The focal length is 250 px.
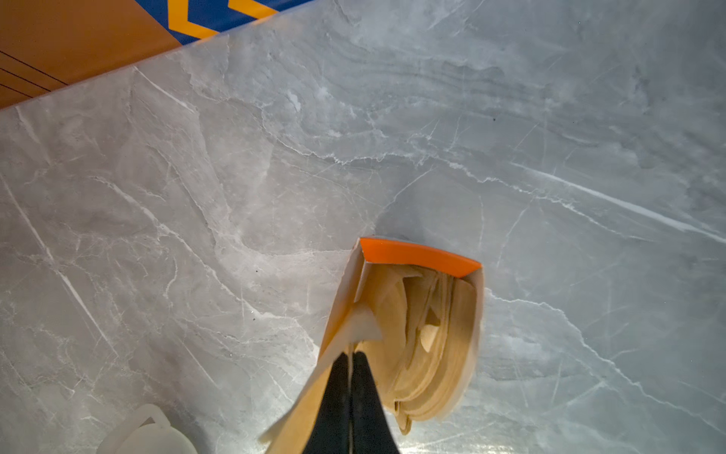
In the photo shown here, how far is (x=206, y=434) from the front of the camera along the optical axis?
24.3 cm

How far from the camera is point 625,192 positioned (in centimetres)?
19.3

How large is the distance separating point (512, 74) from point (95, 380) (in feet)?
1.671

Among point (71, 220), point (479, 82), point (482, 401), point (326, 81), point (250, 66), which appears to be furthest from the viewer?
point (71, 220)

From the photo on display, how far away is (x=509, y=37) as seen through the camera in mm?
225

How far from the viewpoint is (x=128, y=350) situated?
273mm

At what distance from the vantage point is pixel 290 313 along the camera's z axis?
0.239m

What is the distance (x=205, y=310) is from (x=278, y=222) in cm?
11.3

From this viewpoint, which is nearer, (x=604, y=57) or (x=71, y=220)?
(x=604, y=57)

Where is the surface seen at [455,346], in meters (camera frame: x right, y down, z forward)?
(0.047, 0.056, 0.120)

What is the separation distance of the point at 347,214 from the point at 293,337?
117 mm

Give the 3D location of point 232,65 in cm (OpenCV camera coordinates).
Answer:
(-13.7, -16.3, 28.7)

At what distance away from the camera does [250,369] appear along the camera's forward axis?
24.1cm

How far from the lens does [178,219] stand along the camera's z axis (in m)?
0.279

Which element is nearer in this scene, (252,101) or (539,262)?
(539,262)

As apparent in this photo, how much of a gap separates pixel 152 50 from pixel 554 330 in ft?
1.718

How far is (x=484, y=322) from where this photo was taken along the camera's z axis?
20.3cm
